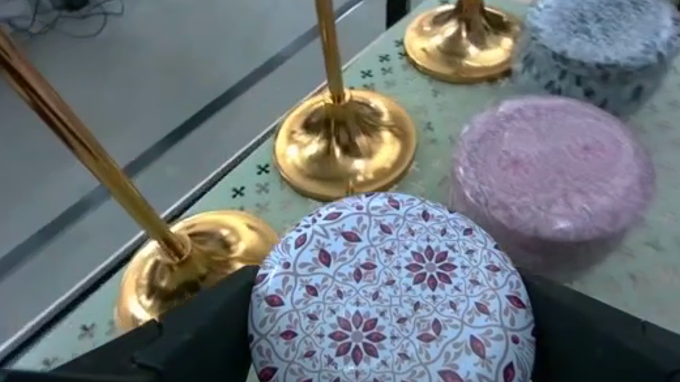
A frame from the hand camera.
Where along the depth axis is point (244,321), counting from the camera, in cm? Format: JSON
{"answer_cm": 8.9}
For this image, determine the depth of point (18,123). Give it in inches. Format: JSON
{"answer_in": 72.7}
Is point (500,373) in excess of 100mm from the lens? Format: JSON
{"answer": false}
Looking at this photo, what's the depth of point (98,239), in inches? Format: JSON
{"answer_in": 56.2}
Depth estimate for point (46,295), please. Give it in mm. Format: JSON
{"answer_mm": 1319}
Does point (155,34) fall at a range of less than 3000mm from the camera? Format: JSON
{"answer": true}
